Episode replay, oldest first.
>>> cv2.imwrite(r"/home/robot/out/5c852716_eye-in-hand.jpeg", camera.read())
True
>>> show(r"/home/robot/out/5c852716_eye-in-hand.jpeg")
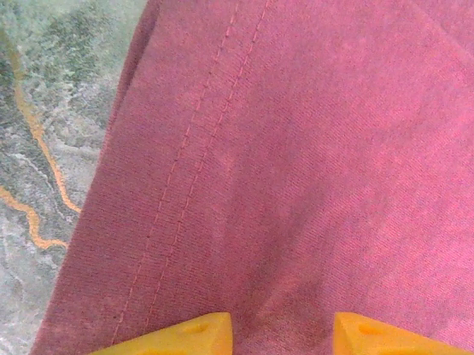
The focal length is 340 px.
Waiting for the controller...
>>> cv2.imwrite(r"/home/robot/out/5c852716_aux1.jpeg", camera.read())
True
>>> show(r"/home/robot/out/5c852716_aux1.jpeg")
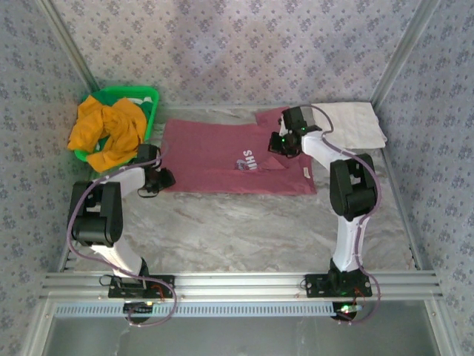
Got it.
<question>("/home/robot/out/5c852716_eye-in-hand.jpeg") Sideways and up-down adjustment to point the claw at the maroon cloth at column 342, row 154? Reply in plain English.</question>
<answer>1.7 cm right and 4.3 cm up to line up with the maroon cloth at column 342, row 154.</answer>
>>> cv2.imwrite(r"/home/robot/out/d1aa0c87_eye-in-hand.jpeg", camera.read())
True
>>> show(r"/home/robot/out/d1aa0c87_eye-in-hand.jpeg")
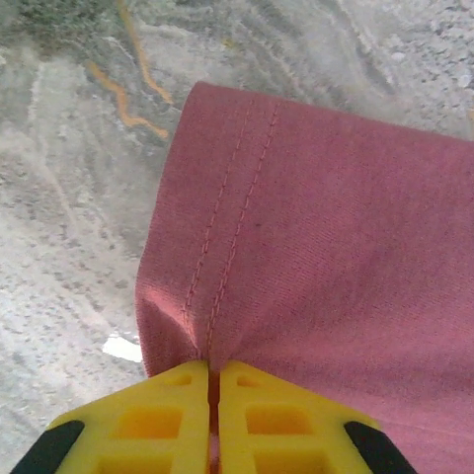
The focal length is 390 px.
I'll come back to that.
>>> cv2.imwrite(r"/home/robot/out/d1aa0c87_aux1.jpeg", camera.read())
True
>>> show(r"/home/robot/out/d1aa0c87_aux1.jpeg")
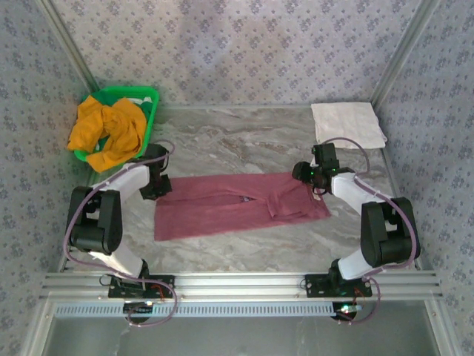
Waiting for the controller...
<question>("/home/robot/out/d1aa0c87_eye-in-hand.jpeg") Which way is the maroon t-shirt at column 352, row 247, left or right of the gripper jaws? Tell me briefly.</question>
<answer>Right, no doubt.</answer>
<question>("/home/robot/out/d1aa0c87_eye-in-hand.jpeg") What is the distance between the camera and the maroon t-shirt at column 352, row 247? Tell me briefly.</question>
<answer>Maybe 10.1 cm.</answer>
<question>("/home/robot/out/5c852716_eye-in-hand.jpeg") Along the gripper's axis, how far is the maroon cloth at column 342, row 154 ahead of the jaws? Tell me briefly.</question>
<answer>Roughly 2.7 cm.</answer>
